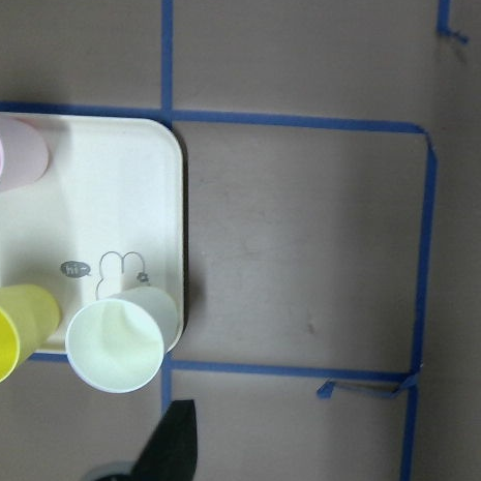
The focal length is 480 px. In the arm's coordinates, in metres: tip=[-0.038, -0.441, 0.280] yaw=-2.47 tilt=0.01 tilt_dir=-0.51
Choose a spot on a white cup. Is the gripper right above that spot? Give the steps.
White cup: at (119, 337)
Going straight down, the gripper lands at: (326, 265)
Offset right in the picture ≈ -0.189 m
Offset up in the picture ≈ -0.058 m
Picture right, in the arm's axes = (cos(yaw), sin(yaw)) = (cos(-2.47), sin(-2.47)) = (-0.783, -0.622)
Picture up, in the arm's axes = (-sin(yaw), cos(yaw)) = (0.622, -0.783)
Move = offset right × picture right + offset up × picture up = -0.189 × (-0.783, -0.622) + (-0.058) × (0.622, -0.783) = (0.112, 0.163) m
Target = tip + move = (-0.038, -0.441) + (0.112, 0.163) = (0.074, -0.278) m
Length of the move = √(0.112² + 0.163²) = 0.198 m
Lined up (within 0.02 m)? 0.198 ≥ 0.02, so no
